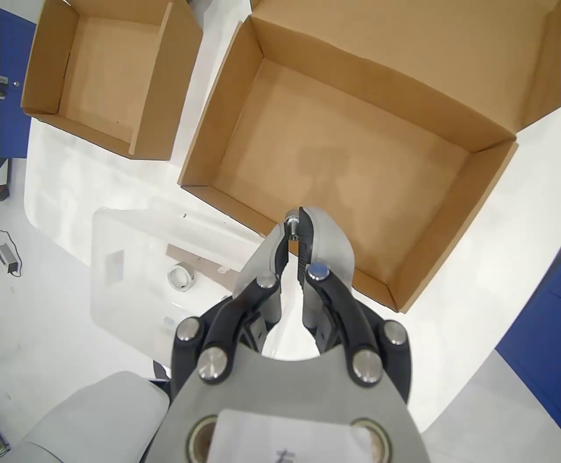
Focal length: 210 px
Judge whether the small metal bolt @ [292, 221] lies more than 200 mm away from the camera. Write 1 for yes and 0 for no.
0

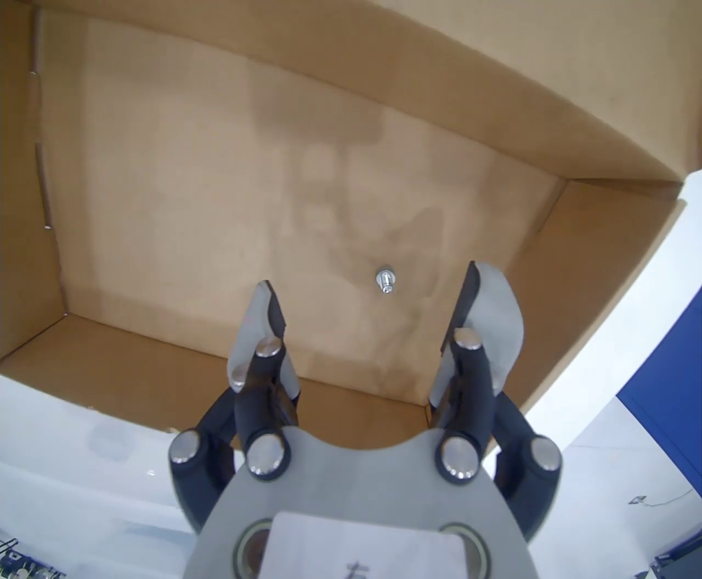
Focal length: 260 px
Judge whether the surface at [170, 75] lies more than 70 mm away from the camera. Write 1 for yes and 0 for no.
1

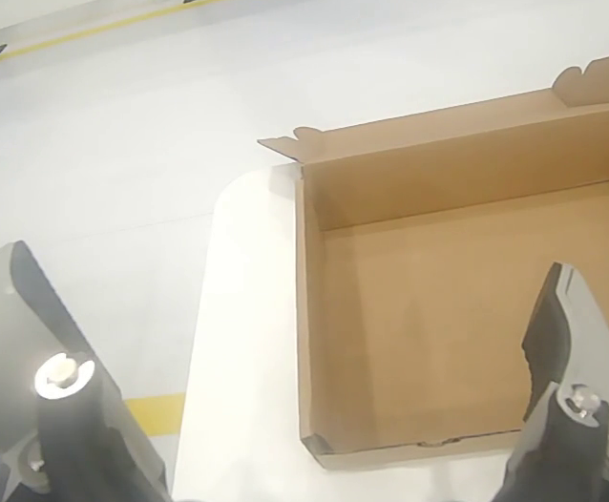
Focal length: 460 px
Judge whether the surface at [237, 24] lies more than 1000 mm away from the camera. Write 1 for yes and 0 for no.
1

